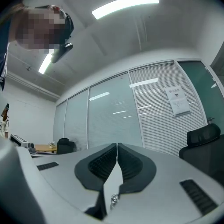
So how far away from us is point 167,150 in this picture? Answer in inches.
26.0 inches.
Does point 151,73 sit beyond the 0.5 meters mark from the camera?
Yep.
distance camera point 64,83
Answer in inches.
98.1 inches.
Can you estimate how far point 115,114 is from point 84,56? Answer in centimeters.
228.5 centimeters.
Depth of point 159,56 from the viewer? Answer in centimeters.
102.5 centimeters.
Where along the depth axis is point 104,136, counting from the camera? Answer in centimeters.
114.1 centimeters.
